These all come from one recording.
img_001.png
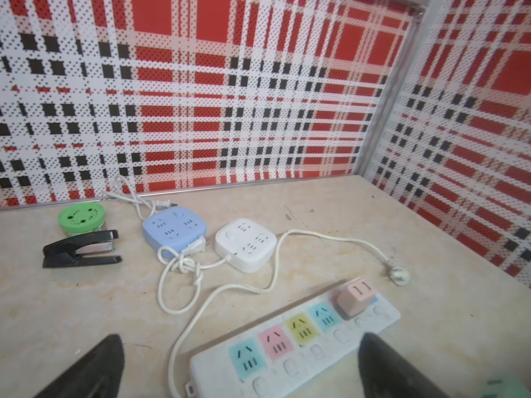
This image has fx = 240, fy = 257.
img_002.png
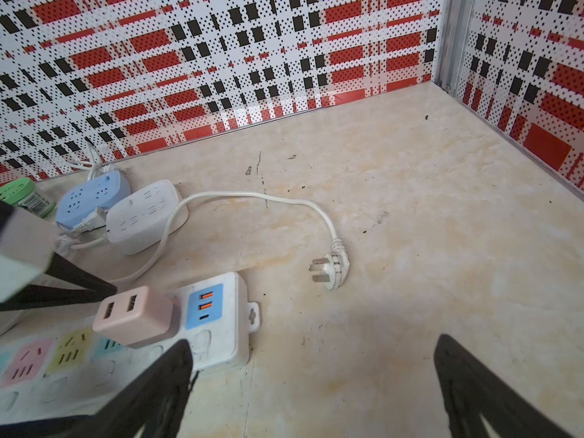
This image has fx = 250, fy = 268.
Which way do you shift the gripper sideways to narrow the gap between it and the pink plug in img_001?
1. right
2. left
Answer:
1. right
